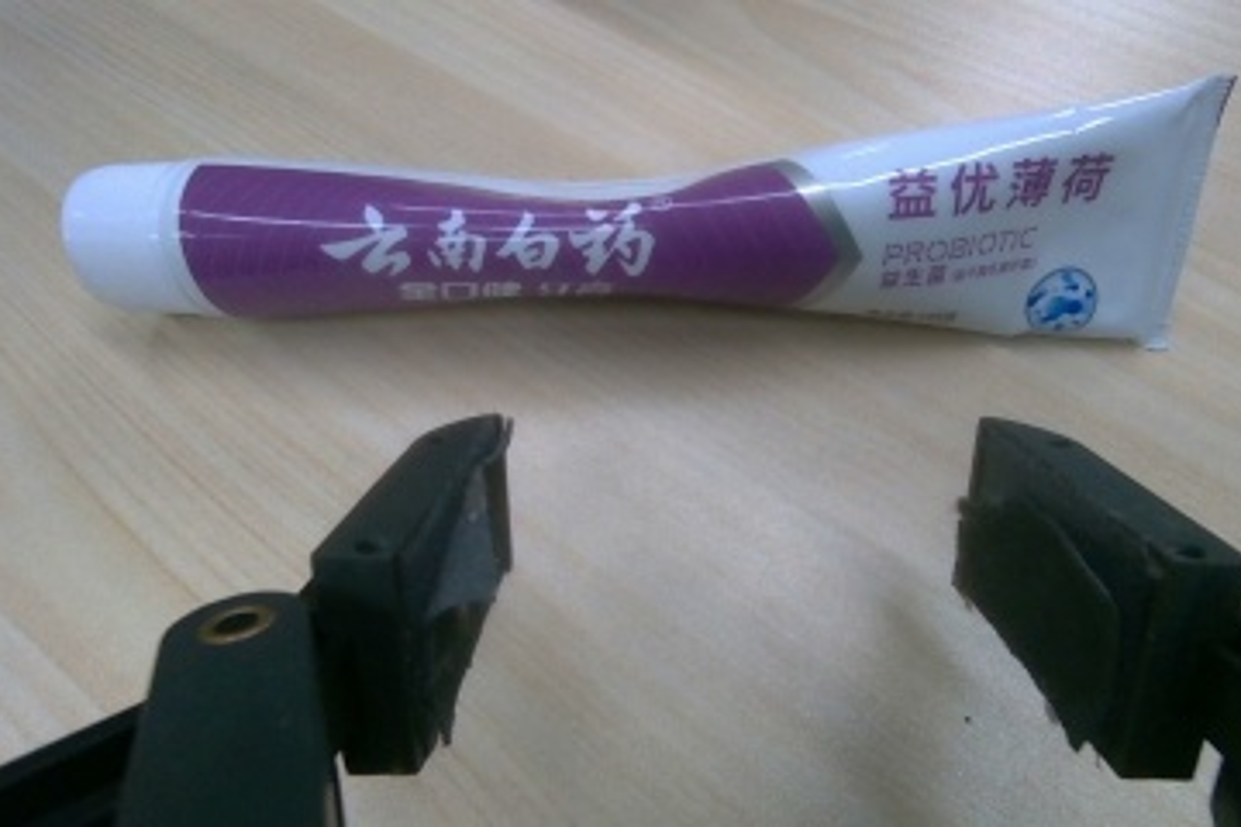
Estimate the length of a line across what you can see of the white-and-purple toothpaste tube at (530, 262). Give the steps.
Actual size ≈ 19.2 cm
Edge pixels: (103, 297), (1195, 209)
Size in the image = √((1195 − 103)² + (297 − 209)²) = 1096 px
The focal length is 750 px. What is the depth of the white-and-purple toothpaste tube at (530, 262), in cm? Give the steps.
Distance from the camera = focal length × actual size ÷ size in the image = 750 × 19.2 ÷ 1096 = 13.1 cm
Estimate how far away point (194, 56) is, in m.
0.19
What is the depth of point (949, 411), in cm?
13.6
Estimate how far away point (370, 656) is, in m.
0.07
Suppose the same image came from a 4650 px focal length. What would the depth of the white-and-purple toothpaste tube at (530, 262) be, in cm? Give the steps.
Distance from the camera = focal length × actual size ÷ size in the image = 4650 × 19.2 ÷ 1096 = 81.5 cm
